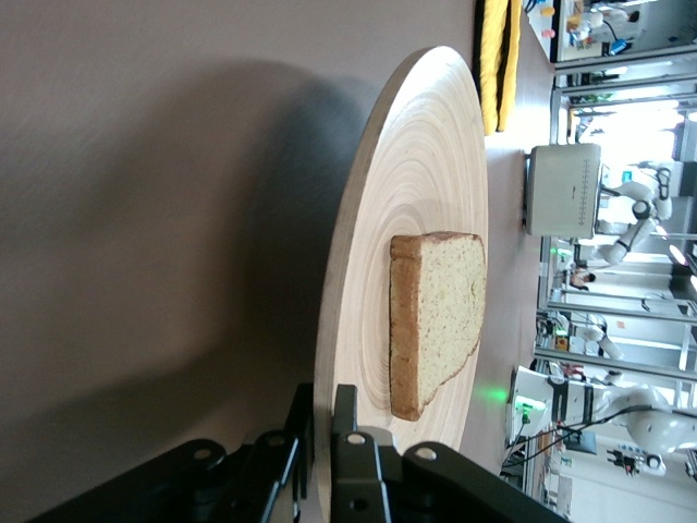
[request] which of the spot at (420, 41) and the toast at (436, 316) does the camera see from farther away
[reply] The spot at (420, 41).
[request] Checking: how far is the spot at (83, 120) from the toast at (436, 316)? Answer in mm.
[reply] 211 mm.
[request] Need to know how much deeper the spot at (334, 28) is than the spot at (83, 120). Answer in mm.
[reply] 124 mm.
[request] The spot at (498, 428) — depth? Answer in mm.
[reply] 1024 mm.
[request] Would you say the spot at (73, 128) or the spot at (121, 458) is farther from the camera?
[reply] The spot at (121, 458).
[request] Find the distance between the spot at (141, 37) and the camera. Answer in mm.
[reply] 147 mm.
